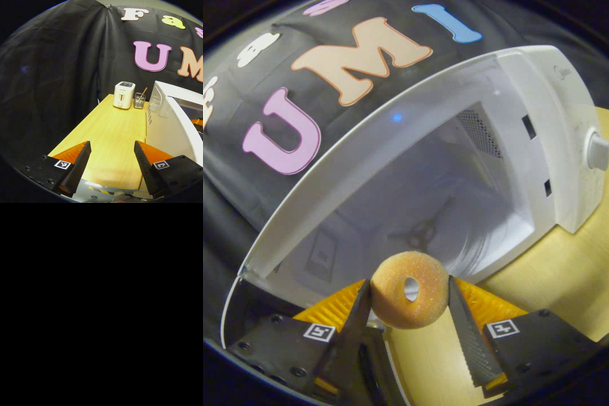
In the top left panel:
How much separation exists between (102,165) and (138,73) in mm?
762

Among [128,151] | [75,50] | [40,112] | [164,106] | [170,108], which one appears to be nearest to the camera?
[170,108]

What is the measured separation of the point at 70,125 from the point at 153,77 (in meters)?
0.787

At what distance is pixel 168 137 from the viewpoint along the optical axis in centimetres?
15.7

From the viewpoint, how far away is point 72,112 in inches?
24.79

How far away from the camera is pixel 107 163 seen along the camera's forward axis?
0.239 metres

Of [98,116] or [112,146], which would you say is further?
[98,116]

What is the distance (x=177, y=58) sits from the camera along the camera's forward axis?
42.7cm

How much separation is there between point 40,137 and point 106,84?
2.340ft

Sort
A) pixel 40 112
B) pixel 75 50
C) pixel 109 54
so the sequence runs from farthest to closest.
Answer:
pixel 109 54 → pixel 75 50 → pixel 40 112

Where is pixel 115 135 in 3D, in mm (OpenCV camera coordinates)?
(58, 173, 370)

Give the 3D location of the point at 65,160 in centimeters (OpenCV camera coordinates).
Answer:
(-4.5, 7.5, 7.6)

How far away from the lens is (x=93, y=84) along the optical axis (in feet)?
2.682

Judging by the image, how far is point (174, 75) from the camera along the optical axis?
1.677 feet

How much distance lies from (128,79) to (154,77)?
227mm

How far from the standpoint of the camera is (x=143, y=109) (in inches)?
23.69

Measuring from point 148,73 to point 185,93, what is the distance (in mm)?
432

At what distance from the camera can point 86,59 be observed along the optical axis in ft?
2.085

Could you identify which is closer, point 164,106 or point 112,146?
point 164,106

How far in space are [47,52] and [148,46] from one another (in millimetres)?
714

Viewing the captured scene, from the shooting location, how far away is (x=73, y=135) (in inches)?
14.09

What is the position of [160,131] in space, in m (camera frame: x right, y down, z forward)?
(0.176, 0.106, 0.218)

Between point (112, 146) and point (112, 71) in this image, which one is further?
point (112, 71)
